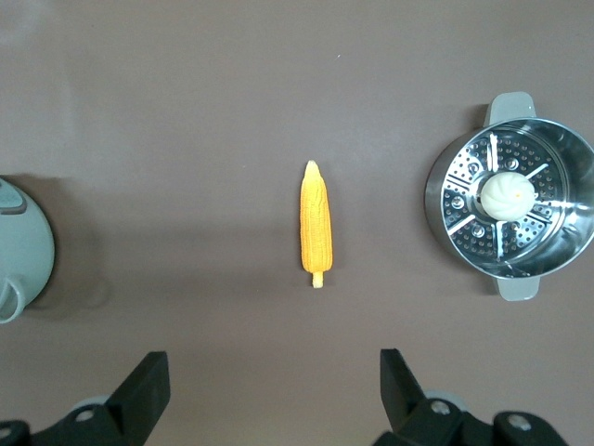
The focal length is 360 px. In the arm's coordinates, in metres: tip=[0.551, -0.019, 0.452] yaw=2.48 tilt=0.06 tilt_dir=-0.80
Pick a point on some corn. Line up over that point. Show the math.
Corn: at (316, 232)
Going straight down, the gripper lands at: (304, 233)
Gap right in the picture ≈ 0.019 m
Gap up in the picture ≈ 0.002 m
Picture right, in the arm's axes = (cos(yaw), sin(yaw)) = (cos(2.48), sin(2.48)) = (-0.789, 0.614)
Picture up, in the arm's axes = (-sin(yaw), cos(yaw)) = (-0.614, -0.789)
Move = gap right × picture right + gap up × picture up = 0.019 × (-0.789, 0.614) + 0.002 × (-0.614, -0.789) = (-0.016, 0.010) m
Goal = tip + move = (0.551, -0.019) + (-0.016, 0.010) = (0.535, -0.009) m
Length of the move = √((-0.016)² + 0.010²) = 0.019 m
Already lined up (within 0.02 m)? 0.019 < 0.02, so yes
